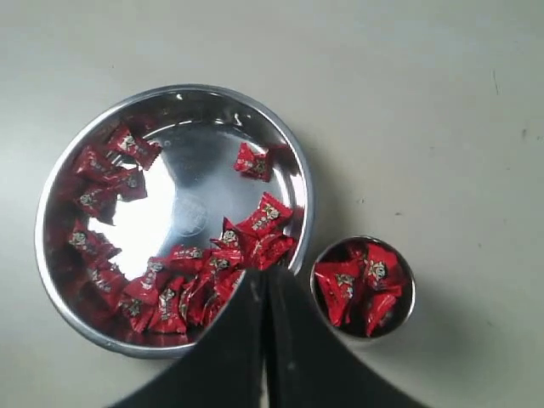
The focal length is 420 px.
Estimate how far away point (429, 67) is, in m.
0.411
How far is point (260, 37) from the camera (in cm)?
44.5
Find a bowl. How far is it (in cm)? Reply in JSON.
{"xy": [335, 252], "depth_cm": 28.6}
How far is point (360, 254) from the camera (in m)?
0.285
